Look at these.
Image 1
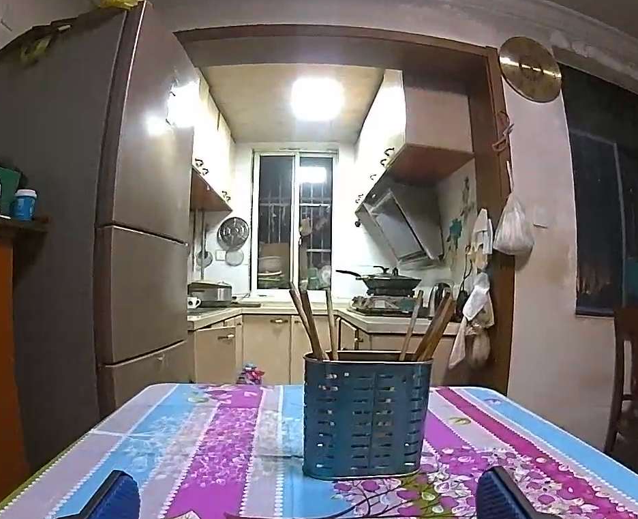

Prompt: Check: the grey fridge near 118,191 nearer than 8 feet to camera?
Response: Yes.

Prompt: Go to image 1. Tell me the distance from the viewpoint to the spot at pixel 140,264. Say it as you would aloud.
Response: Four feet.

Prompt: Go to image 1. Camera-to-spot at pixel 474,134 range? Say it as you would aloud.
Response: Six feet.

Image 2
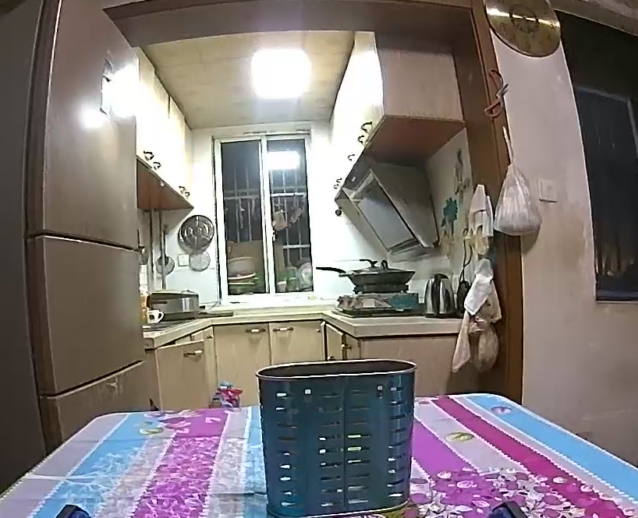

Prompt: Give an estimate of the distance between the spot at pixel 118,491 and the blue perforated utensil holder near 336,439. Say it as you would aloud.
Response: One foot.

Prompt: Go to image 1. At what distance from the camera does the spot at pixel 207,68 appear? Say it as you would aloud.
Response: Eight feet.

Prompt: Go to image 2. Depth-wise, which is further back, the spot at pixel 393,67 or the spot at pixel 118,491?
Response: The spot at pixel 393,67.

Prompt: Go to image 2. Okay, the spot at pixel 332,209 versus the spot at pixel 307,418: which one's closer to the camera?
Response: The spot at pixel 307,418.

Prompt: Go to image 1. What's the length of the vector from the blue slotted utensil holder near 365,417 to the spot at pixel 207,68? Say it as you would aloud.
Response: Eight feet.

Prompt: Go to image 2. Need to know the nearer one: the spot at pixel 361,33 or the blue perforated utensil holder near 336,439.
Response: The blue perforated utensil holder near 336,439.

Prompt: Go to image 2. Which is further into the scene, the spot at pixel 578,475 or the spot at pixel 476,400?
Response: The spot at pixel 476,400.

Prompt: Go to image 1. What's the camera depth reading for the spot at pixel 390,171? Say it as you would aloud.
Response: Eight feet.

